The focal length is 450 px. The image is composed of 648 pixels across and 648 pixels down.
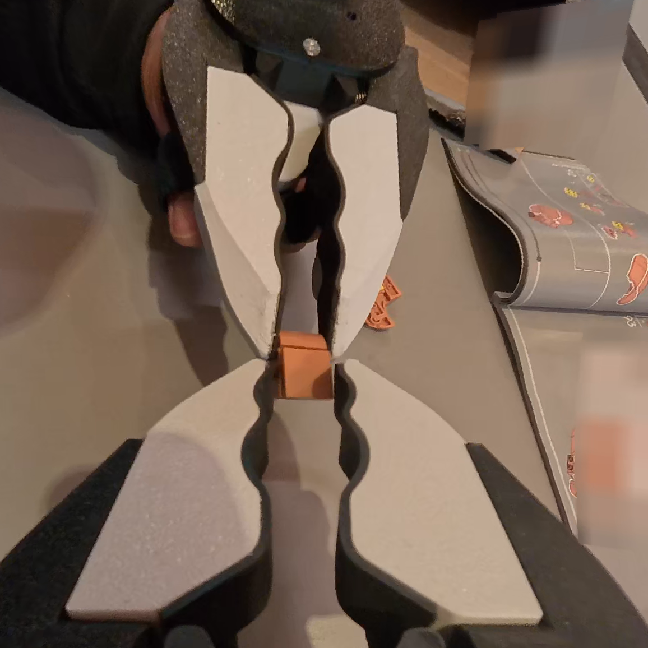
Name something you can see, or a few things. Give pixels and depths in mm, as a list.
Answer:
- curled instruction booklet (593, 244): 291 mm

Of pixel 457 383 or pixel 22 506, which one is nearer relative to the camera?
pixel 22 506

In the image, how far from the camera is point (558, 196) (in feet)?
1.168

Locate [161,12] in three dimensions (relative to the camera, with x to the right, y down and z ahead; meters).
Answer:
(-0.074, -0.136, 0.228)

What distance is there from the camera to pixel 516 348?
0.274 meters

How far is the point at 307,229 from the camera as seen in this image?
198 millimetres

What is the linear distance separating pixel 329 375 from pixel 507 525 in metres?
0.075

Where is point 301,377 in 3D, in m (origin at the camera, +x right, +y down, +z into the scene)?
(-0.007, 0.018, 0.137)

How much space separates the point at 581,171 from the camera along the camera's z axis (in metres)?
0.402

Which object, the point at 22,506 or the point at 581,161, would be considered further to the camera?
the point at 581,161

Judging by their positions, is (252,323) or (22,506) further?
(22,506)

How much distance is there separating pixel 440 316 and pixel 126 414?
0.612 ft

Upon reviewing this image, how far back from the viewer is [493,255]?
1.067 ft

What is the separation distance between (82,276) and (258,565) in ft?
0.693

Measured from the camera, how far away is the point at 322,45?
0.561 feet

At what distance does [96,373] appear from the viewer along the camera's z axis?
206 millimetres

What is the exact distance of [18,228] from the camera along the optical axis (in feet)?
0.780

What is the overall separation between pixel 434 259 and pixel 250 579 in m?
0.269
